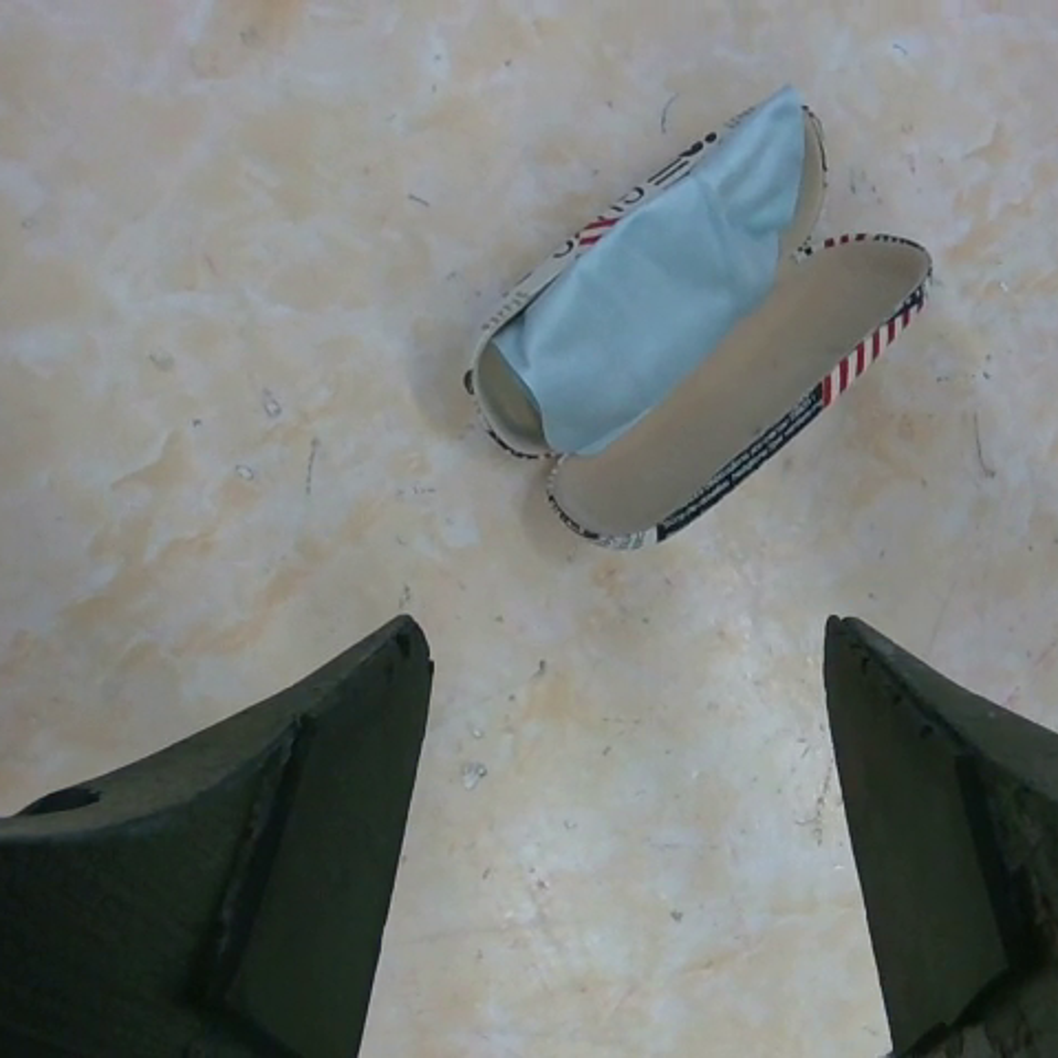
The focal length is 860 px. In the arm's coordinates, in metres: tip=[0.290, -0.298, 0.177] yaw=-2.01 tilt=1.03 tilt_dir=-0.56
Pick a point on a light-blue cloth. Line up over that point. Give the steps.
Light-blue cloth: pixel (633, 318)
Spot straight below the gripper: (543, 651)
Gap right in the picture ≈ 0.026 m
Gap up in the picture ≈ 0.109 m
Picture right, in the arm's axes = (cos(yaw), sin(yaw)) = (cos(-2.01), sin(-2.01)) = (-0.425, -0.905)
Picture up, in the arm's axes = (-sin(yaw), cos(yaw)) = (0.905, -0.425)
Move = gap right × picture right + gap up × picture up = 0.026 × (-0.425, -0.905) + 0.109 × (0.905, -0.425) = (0.088, -0.070) m
New position = tip + move = (0.290, -0.298) + (0.088, -0.070) = (0.378, -0.368) m
Distance to move = √(0.088² + (-0.070)²) = 0.112 m
Lined up before moving (within 0.02 m)? 0.112 ≥ 0.02, so no
